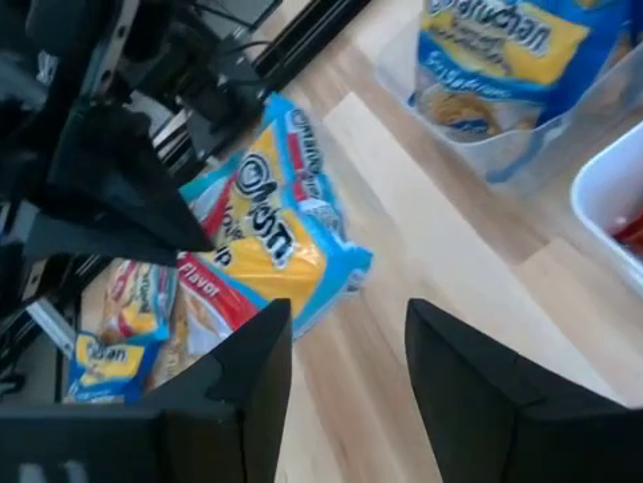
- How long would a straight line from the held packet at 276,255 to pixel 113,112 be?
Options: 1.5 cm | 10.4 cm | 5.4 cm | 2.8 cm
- 10.4 cm
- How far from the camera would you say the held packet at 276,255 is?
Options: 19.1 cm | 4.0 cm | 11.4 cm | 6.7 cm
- 19.1 cm
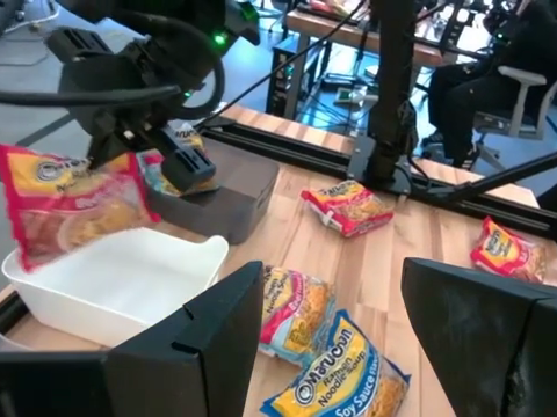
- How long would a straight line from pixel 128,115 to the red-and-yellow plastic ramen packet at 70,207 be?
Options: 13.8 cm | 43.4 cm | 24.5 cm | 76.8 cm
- 13.8 cm
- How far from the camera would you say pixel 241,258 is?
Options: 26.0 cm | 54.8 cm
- 54.8 cm
